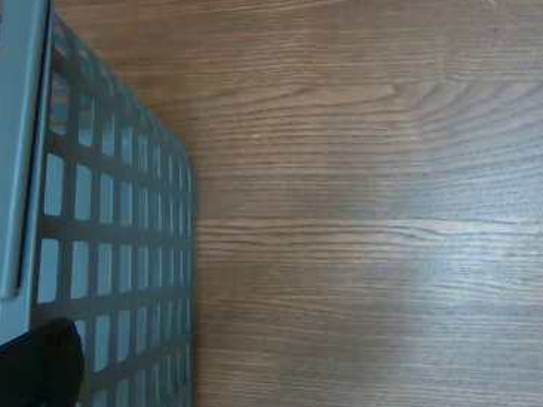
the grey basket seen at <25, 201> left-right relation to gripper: left
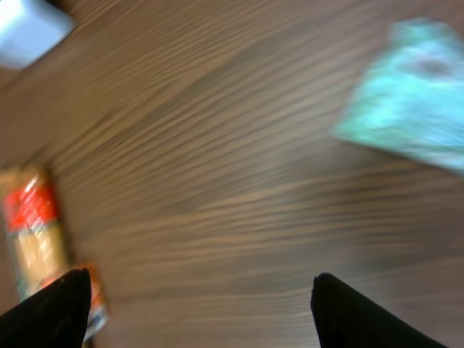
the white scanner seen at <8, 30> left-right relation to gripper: left
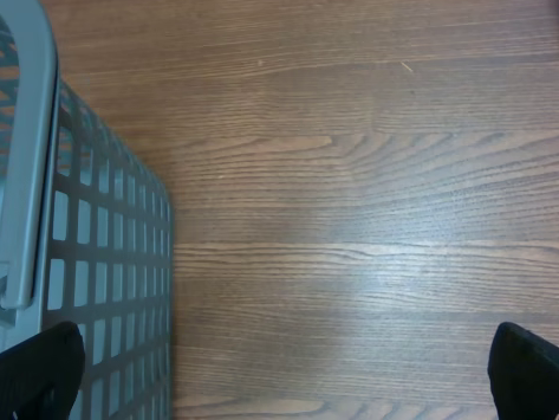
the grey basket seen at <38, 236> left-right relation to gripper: left
